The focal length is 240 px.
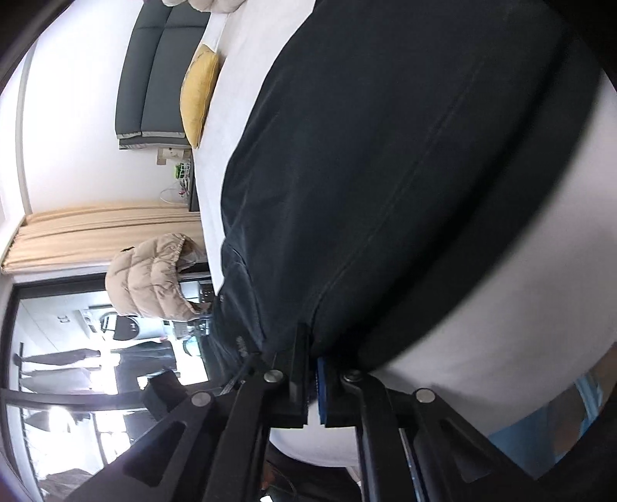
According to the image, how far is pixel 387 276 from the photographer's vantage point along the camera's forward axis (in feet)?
0.322

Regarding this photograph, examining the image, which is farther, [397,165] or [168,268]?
[168,268]

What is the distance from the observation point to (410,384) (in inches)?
3.80

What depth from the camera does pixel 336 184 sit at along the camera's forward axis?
122 mm

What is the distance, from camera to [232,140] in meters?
0.386

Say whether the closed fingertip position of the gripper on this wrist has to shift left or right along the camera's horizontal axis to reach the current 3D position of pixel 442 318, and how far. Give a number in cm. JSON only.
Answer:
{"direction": "right", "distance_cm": 5.3}

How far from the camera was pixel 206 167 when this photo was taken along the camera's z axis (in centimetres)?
63.1

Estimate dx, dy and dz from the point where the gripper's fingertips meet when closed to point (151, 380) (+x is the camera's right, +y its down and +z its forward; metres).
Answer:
(-0.199, 0.108, 0.089)

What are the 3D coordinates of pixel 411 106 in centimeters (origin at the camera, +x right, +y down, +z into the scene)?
(4.2, -6.7, 7.6)

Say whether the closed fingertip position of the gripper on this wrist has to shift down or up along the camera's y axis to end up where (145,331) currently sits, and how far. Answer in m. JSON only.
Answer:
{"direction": "down", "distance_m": 0.628}

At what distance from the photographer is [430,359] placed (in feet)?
0.294

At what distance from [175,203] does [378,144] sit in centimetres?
201.8

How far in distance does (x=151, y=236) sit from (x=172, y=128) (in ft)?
2.607

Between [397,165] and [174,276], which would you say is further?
[174,276]

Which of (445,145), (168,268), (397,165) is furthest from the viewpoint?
(168,268)

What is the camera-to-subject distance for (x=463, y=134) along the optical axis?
0.201 ft

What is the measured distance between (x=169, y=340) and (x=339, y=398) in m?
2.578

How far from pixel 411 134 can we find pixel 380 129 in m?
0.019

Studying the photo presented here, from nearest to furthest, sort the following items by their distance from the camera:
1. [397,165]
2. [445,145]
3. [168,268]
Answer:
[445,145]
[397,165]
[168,268]

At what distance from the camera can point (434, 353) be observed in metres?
0.088

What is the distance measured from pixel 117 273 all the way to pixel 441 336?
1471 millimetres

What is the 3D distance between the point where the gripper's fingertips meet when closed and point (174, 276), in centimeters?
127.9

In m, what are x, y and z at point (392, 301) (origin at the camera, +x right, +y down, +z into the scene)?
(0.037, 0.017, 0.101)

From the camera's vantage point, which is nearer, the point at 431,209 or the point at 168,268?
the point at 431,209

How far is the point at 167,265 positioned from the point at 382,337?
1.324 metres

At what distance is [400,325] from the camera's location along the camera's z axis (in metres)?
0.099

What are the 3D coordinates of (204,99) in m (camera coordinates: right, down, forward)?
(-0.381, -0.592, 0.628)
